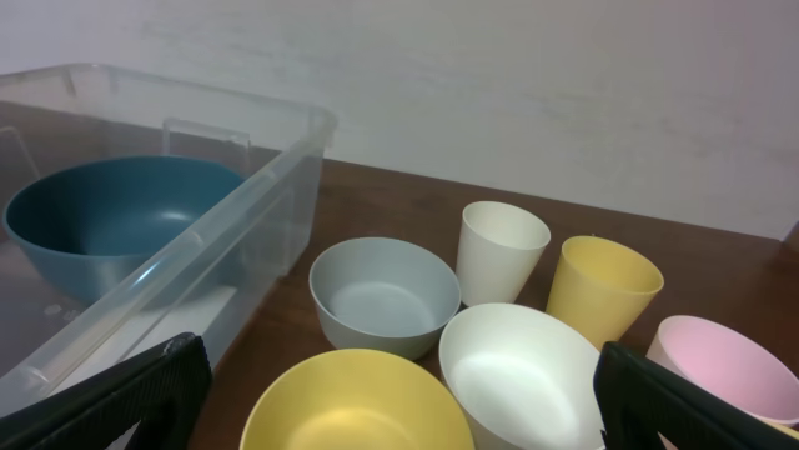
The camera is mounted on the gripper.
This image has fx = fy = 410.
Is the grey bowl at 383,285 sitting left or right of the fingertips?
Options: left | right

left

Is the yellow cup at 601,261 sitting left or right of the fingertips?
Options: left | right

right

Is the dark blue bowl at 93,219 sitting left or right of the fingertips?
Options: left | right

left

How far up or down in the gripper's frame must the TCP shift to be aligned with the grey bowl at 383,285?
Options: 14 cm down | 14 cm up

14 cm down

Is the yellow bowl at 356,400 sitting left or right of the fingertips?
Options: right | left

left

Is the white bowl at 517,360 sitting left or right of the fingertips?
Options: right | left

right

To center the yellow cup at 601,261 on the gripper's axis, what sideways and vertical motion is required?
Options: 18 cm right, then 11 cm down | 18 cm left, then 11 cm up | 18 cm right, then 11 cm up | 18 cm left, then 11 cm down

18 cm right, then 11 cm down

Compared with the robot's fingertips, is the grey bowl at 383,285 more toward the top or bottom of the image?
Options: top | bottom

top

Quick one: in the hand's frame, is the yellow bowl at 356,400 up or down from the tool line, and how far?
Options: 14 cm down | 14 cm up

14 cm down

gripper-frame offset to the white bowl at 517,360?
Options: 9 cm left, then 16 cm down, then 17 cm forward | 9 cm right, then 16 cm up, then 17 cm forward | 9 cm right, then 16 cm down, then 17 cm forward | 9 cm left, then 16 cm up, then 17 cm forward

9 cm right, then 16 cm down, then 17 cm forward

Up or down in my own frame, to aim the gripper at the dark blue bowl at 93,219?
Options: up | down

down

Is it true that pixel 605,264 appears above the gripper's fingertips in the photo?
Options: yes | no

yes

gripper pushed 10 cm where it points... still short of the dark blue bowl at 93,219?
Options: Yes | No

Yes

